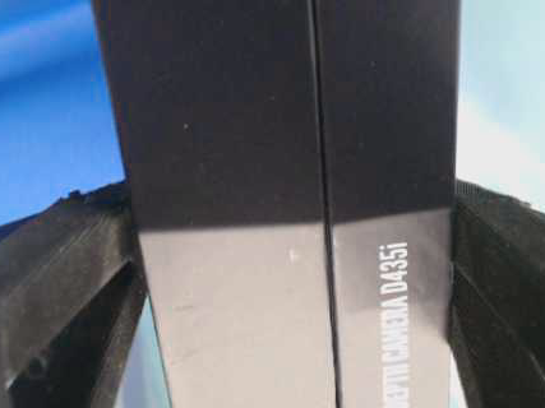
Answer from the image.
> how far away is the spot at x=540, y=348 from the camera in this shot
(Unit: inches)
4.0
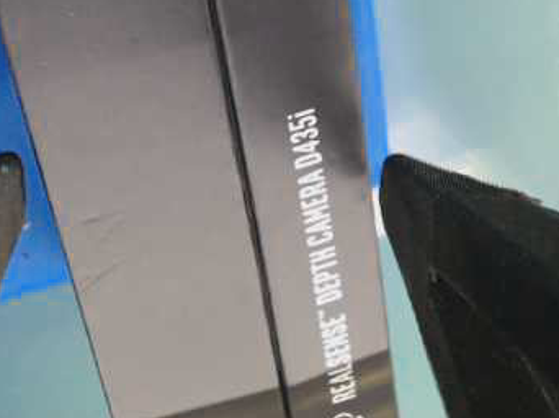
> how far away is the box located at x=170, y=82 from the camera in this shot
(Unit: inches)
6.1
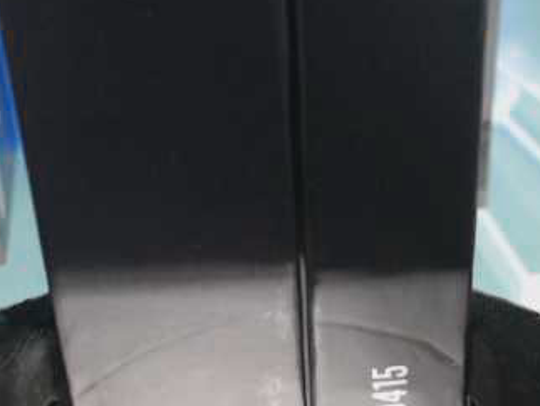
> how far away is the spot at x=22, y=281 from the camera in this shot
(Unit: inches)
13.4
